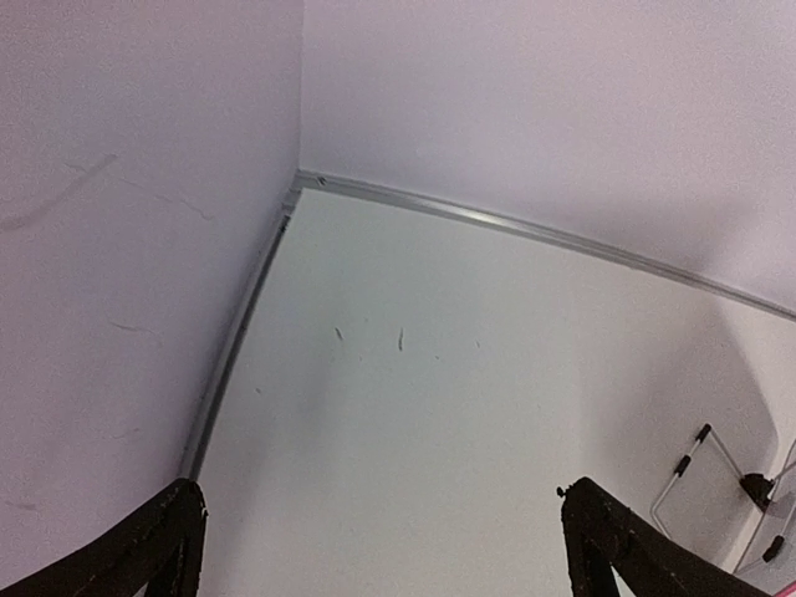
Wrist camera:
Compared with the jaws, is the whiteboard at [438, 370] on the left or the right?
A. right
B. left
A
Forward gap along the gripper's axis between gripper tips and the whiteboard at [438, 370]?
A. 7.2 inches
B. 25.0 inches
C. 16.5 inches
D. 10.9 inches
D
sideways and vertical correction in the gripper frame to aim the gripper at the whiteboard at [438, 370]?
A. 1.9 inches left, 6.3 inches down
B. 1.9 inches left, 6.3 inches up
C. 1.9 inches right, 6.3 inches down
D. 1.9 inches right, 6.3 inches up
C
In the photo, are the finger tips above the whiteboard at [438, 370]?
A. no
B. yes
A
